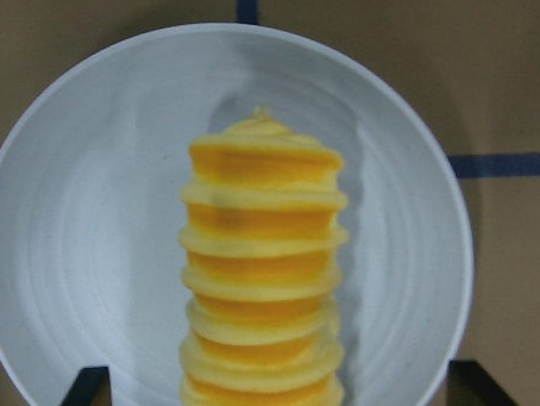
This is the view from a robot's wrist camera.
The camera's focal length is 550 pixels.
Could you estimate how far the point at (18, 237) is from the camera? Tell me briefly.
The point at (18, 237) has a depth from the camera of 0.233 m.
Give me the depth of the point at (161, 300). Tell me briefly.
In camera coordinates, the point at (161, 300) has a depth of 0.252 m.
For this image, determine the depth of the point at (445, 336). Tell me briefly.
The range from the camera to the point at (445, 336) is 0.227 m.
